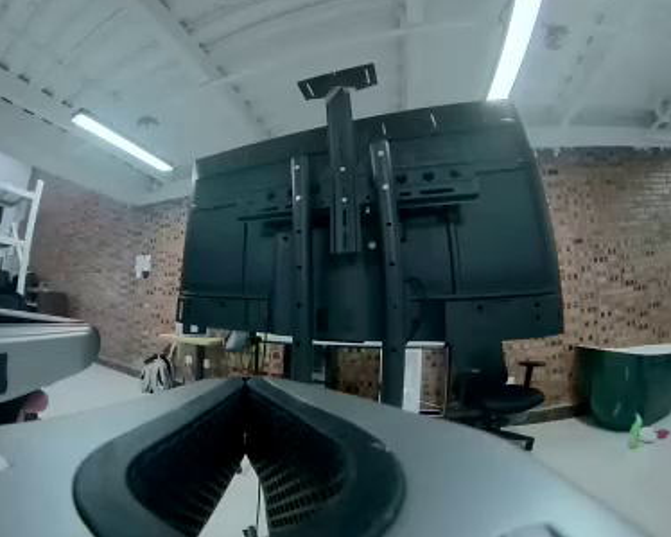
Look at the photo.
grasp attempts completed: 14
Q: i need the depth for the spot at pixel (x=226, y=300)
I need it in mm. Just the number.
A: 797
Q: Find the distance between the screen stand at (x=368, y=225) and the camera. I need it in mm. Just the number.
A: 733
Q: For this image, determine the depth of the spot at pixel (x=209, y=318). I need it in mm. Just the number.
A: 798
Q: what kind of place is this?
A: Indoor workspace with brick walls
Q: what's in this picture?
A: A wide-angle view from a gripper shows the back of a large screen on a stand, with an office chair, a green bin-like container and brick walls behind it.
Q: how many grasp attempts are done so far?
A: 14 grasp attempts have been completed.
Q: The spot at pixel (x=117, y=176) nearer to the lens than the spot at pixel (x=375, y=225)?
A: no
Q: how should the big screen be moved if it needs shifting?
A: Push it slowly by its upright supports and avoid pressing on the panel.
